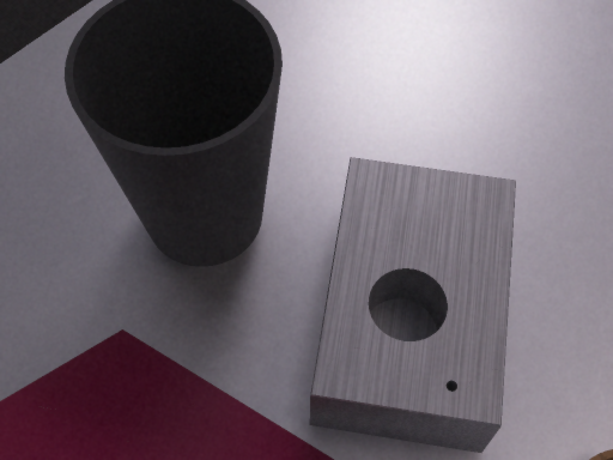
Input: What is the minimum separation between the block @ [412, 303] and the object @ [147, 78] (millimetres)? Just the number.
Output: 33
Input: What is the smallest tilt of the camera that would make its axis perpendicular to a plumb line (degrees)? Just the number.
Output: 62
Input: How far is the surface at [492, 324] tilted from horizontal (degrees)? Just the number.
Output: 0
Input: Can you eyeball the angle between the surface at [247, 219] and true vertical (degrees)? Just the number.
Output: 6
